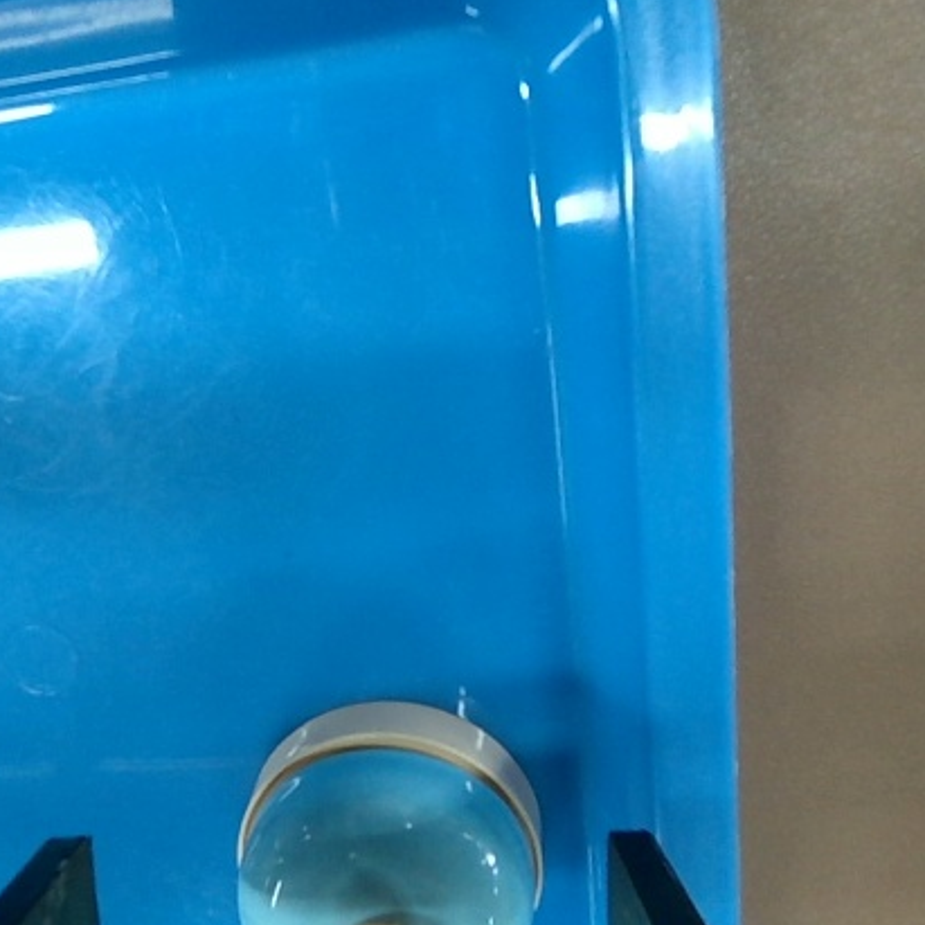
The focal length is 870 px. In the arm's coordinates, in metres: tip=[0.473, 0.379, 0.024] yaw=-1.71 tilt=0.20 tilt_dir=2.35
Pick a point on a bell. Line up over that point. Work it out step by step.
Bell: pixel (392, 856)
Spot straight below the gripper: (350, 849)
Error right in the picture ≈ 0.009 m
Error up in the picture ≈ 0.003 m
Picture right, in the arm's axes = (cos(yaw), sin(yaw)) = (cos(-1.71), sin(-1.71)) = (-0.139, -0.990)
Picture up, in the arm's axes = (-sin(yaw), cos(yaw)) = (0.990, -0.139)
Move = error right × picture right + error up × picture up = 0.009 × (-0.139, -0.990) + 0.003 × (0.990, -0.139) = (0.002, -0.009) m
Goal = tip + move = (0.473, 0.379) + (0.002, -0.009) = (0.475, 0.370) m
Distance to move = √(0.002² + (-0.009)²) = 0.009 m
Lined up before the move (within 0.02 m)? 0.009 < 0.02, so yes
